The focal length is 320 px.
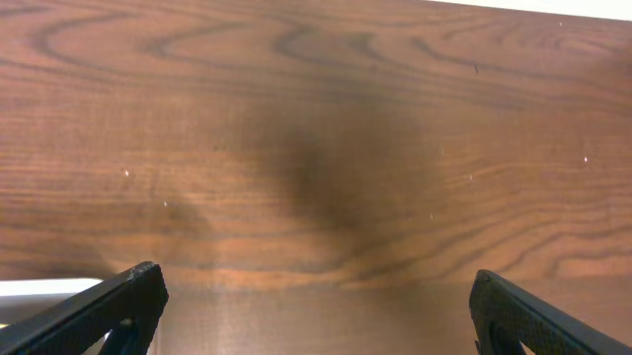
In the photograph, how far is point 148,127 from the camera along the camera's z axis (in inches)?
12.03

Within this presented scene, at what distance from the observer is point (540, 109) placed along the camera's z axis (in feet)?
1.270

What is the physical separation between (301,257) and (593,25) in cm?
52.5

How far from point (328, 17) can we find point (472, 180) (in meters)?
0.250

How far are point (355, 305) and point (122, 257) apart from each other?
204 mm

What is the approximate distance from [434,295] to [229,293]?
0.608ft

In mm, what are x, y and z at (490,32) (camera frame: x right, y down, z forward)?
(232, -189, 415)

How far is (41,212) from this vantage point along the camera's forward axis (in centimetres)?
26.9

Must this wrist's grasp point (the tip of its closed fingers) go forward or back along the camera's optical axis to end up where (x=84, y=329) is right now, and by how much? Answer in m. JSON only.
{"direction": "back", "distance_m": 0.030}

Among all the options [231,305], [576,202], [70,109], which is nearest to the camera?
[231,305]

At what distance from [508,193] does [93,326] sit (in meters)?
0.377

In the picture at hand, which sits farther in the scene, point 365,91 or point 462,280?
point 365,91

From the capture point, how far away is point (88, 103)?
0.997 feet

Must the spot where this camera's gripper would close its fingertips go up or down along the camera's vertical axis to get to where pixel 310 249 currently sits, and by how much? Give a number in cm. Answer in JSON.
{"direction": "down", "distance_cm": 3.3}

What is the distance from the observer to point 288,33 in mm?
364

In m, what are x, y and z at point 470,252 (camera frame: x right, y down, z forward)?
(0.156, 0.076, 0.315)

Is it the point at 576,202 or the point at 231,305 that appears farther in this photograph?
the point at 576,202

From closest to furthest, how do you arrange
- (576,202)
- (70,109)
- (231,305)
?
(231,305), (70,109), (576,202)

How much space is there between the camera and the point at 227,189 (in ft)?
0.981

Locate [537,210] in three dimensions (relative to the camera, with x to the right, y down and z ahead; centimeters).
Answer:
(24.2, 3.7, 34.2)

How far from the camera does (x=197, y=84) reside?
32.7 centimetres

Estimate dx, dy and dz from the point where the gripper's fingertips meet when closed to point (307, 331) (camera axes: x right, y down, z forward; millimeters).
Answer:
(-4, 97, 176)

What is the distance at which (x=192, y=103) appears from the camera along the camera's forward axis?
1.050ft

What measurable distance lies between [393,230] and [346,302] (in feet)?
0.267

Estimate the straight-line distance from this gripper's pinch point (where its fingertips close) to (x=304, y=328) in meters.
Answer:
0.201

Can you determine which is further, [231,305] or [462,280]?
[462,280]

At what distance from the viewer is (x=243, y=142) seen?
0.316 meters
